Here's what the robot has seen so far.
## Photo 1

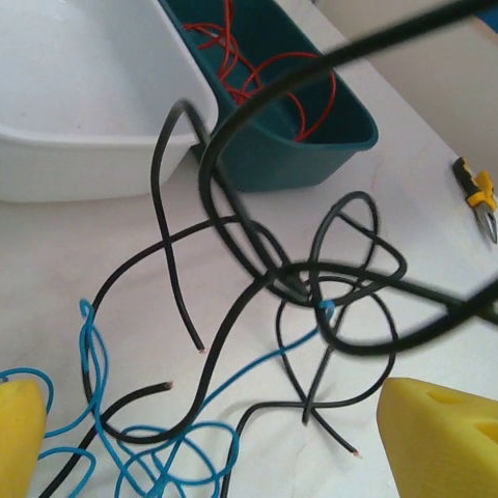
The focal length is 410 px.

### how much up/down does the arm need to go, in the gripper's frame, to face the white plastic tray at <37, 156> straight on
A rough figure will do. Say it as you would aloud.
three centimetres up

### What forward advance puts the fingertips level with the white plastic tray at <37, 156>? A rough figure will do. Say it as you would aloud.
twelve centimetres

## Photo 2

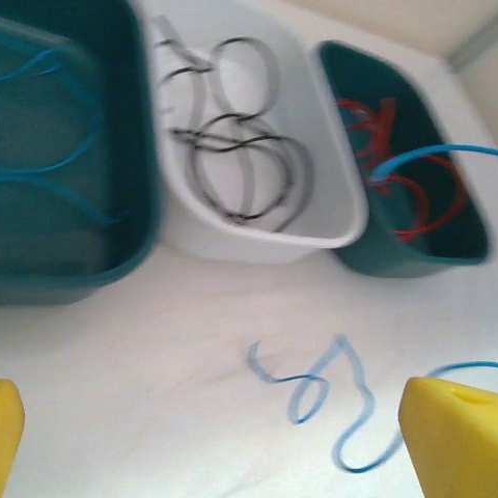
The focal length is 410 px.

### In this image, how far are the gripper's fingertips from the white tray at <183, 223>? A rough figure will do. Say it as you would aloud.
seventeen centimetres

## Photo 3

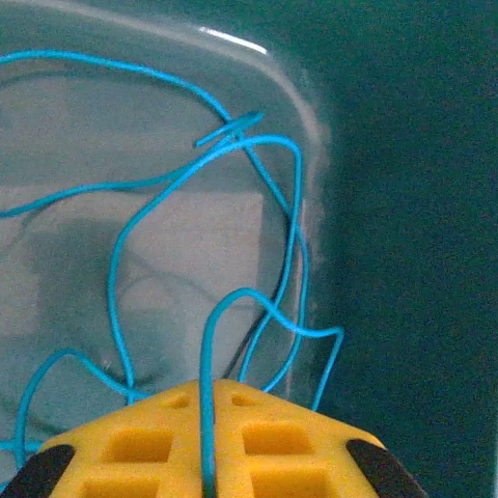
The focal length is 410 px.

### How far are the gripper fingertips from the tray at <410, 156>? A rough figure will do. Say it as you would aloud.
eight centimetres

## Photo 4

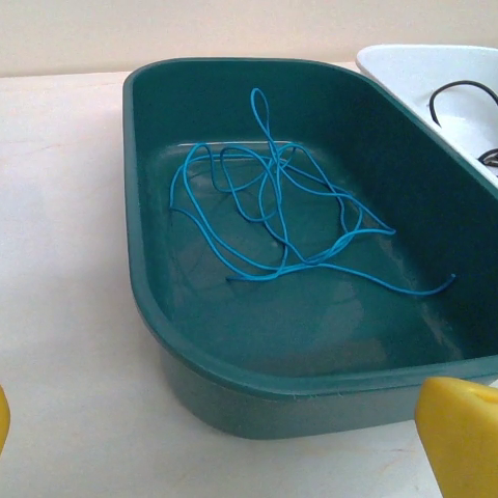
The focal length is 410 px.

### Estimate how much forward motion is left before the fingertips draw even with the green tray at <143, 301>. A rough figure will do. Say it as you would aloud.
four centimetres

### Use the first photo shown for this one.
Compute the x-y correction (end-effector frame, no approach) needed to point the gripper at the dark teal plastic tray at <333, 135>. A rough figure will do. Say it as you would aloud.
twelve centimetres right and zero centimetres up

